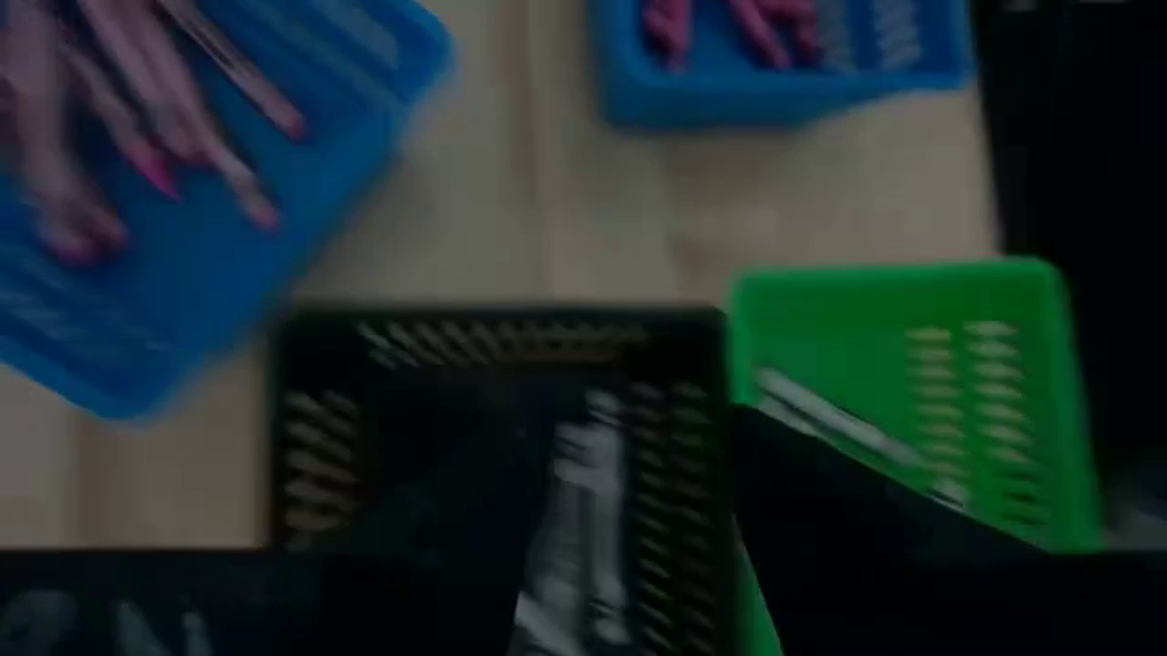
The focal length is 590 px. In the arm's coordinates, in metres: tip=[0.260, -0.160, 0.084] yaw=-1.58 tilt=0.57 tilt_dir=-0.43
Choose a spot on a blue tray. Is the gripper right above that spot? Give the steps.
Blue tray: at (112, 328)
Spot straight below the gripper: (553, 435)
Error right in the image ≈ -0.119 m
Error up in the image ≈ 0.027 m
Image right, in the arm's axes = (cos(yaw), sin(yaw)) = (cos(-1.58), sin(-1.58)) = (-0.009, -1.000)
Image up, in the arm's axes = (-sin(yaw), cos(yaw)) = (1.000, -0.009)
Move = error right × image right + error up × image up = -0.119 × (-0.009, -1.000) + 0.027 × (1.000, -0.009) = (0.028, 0.119) m
New position = tip + move = (0.260, -0.160) + (0.028, 0.119) = (0.288, -0.041) m
Distance to move = √(0.028² + 0.119²) = 0.122 m
Lined up (within 0.02 m)? 0.122 ≥ 0.02, so no
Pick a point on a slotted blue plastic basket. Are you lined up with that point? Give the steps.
Slotted blue plastic basket: at (894, 39)
Spot straight below the gripper: (553, 435)
Error right in the image ≈ 0.109 m
Error up in the image ≈ 0.133 m
Image right, in the arm's axes = (cos(yaw), sin(yaw)) = (cos(-1.58), sin(-1.58)) = (-0.009, -1.000)
Image up, in the arm's axes = (-sin(yaw), cos(yaw)) = (1.000, -0.009)
Move = error right × image right + error up × image up = 0.109 × (-0.009, -1.000) + 0.133 × (1.000, -0.009) = (0.132, -0.110) m
New position = tip + move = (0.260, -0.160) + (0.132, -0.110) = (0.392, -0.270) m
Distance to move = √(0.132² + (-0.110)²) = 0.172 m
Lined up (within 0.02 m)? 0.172 ≥ 0.02, so no
